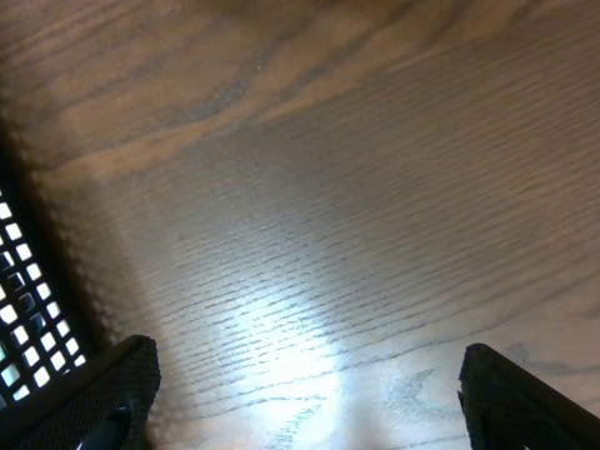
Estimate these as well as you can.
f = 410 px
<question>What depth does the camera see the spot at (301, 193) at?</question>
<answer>0.236 m.</answer>
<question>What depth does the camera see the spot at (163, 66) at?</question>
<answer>0.221 m.</answer>
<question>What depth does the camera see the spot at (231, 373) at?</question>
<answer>0.269 m.</answer>
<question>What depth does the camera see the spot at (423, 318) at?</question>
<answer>0.252 m.</answer>
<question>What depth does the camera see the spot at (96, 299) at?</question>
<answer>0.259 m.</answer>
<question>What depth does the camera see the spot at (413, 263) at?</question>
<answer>0.243 m.</answer>
